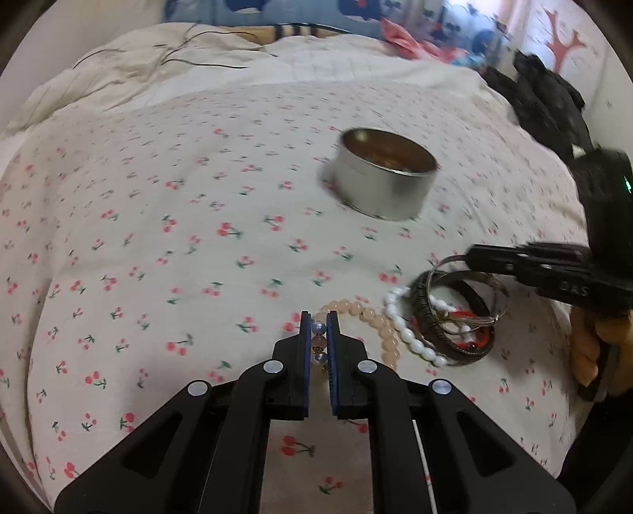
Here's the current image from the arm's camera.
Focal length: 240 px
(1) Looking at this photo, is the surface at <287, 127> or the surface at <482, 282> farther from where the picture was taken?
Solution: The surface at <287, 127>, it's more distant.
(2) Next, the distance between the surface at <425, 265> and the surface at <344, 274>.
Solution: About 7.1 cm apart.
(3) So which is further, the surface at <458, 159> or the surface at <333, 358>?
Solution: The surface at <458, 159>.
